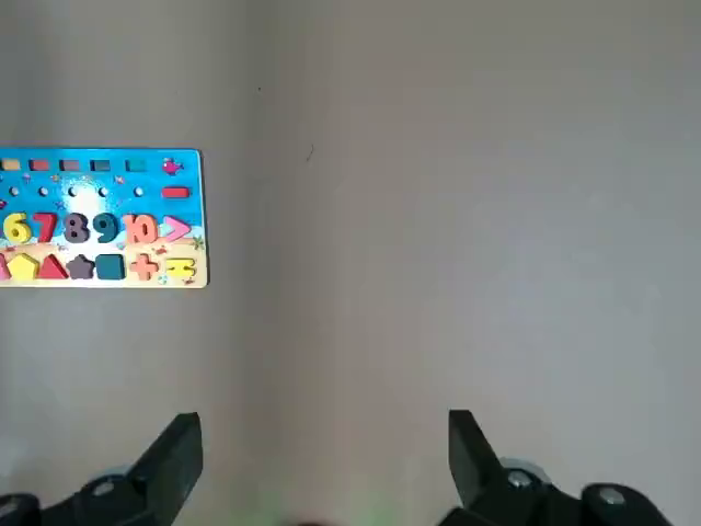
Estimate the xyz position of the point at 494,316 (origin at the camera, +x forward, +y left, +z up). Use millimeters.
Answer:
(568, -191, -69)

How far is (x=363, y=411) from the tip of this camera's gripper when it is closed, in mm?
468

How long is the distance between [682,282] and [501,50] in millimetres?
384

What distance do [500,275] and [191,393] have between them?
45.4cm

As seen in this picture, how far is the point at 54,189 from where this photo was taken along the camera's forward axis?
53.2cm

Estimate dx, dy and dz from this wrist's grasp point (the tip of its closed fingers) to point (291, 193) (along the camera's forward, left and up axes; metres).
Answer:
(0.384, 0.068, 0.146)

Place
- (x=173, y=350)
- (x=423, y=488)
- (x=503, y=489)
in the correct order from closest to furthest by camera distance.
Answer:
(x=503, y=489), (x=173, y=350), (x=423, y=488)

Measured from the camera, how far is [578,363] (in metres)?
0.581

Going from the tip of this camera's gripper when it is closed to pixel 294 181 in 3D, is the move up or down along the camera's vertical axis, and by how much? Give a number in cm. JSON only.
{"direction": "up", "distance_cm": 16.0}

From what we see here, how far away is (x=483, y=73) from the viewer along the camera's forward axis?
505 millimetres

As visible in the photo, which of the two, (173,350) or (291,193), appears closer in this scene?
(291,193)

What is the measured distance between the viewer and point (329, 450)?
61.0 cm

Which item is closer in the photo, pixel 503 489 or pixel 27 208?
pixel 503 489

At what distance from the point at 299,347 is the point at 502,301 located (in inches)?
11.00

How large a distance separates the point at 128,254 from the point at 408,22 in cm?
45.1

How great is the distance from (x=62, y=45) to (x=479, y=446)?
0.624 meters

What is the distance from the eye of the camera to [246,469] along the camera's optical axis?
618mm

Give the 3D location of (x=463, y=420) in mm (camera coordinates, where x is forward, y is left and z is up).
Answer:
(128, -34, -47)

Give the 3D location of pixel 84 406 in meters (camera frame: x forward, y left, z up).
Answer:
(0.597, 0.379, -0.200)

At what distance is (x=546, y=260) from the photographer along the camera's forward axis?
552mm

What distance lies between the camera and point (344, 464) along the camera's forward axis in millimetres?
614

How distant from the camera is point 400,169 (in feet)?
1.748

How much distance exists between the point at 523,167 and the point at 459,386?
30.4 centimetres

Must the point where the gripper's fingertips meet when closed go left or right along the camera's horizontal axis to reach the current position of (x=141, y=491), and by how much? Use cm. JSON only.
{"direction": "left", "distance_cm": 4.4}

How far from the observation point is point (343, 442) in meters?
0.607

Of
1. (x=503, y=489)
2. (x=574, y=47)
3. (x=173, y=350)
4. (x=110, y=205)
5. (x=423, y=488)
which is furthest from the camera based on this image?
(x=423, y=488)

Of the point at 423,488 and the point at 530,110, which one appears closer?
the point at 530,110
